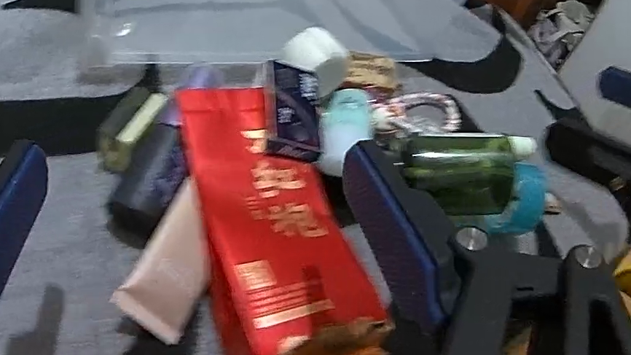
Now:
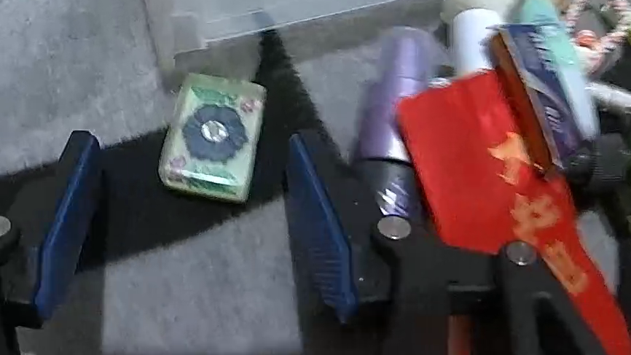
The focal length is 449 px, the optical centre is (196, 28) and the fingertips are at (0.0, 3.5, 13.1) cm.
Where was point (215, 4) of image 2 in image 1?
[123, 43]
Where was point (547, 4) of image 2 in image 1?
[377, 81]
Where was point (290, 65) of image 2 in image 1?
[159, 85]
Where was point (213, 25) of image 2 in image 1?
[119, 54]
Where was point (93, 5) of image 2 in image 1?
[50, 29]
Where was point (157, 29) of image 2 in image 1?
[83, 50]
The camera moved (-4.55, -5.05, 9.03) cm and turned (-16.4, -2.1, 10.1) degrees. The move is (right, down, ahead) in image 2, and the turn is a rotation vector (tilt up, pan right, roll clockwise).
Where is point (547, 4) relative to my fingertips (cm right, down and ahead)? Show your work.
Match in image 1: (377, 81)
Lens distortion: too large to triangulate
Estimated depth ~ 14.6 cm
Right of the camera ~ 14.8 cm
Down from the camera ~ -1.0 cm
From the fingertips = (right, down, depth) - fingertips = (14.8, -1.0, 14.6) - (0.0, 3.5, 13.1) = (14.8, -4.5, 1.5) cm
Between the fingers? no
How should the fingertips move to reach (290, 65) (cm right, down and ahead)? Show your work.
Match in image 1: (159, 85)
Lens distortion: small
With the camera's turn undone = (159, 85) rotated by (16.4, 2.1, -10.1) degrees = (175, -40)
Parallax in x = 175 - 290 = -115 px
Pixels from centre = 175 - 196 = -21 px
Depth = (focal length * move right - pixels from centre * move ahead) / parallax = (449 * (-4.55) - (-21) * 9.03) / (-115) = (-2042.95 - (-189.63)) / (-115) = -1853.32 / (-115) = 16.1 cm
Right of the camera = (x - centre x) * depth / focal length = (290 - 196) * 16.1 / 449 = 3.4 cm
Down from the camera = (y - centre y) * depth / focal length = (65 - 28) * 16.1 / 449 = 1.3 cm
From the fingertips = (right, down, depth) - fingertips = (3.4, 1.3, 16.1) - (0.0, 3.5, 13.1) = (3.4, -2.2, 3.0) cm
Between the fingers? no
